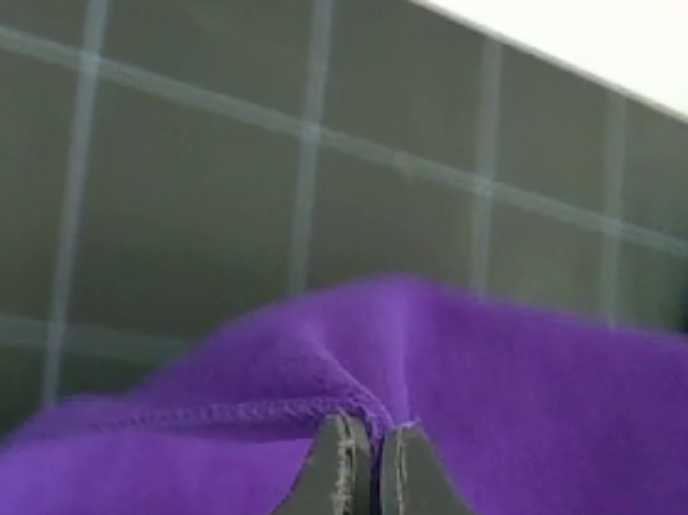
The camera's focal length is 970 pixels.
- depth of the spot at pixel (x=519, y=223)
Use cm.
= 52.0
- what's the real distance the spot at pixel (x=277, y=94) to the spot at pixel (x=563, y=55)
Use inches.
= 7.7
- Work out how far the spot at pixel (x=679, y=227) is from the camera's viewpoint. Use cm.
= 60.3
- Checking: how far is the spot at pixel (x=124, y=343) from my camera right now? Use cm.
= 38.4
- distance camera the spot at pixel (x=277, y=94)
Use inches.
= 17.3
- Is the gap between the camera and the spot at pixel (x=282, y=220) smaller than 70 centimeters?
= Yes
